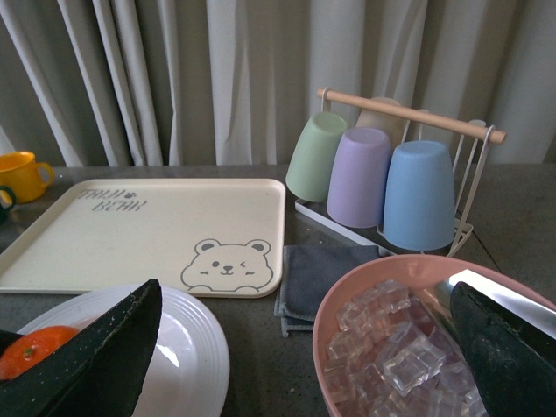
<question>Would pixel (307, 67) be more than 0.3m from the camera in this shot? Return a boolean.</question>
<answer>true</answer>
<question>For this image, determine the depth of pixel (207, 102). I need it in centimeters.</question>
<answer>It's 64.6cm away.</answer>
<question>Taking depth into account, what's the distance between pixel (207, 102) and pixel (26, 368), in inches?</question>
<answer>That's roughly 20.0in.</answer>
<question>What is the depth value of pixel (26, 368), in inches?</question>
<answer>Looks like 9.8in.</answer>
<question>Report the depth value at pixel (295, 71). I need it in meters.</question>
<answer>0.615m or so.</answer>
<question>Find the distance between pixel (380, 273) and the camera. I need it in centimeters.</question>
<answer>I'd estimate 31.2cm.</answer>
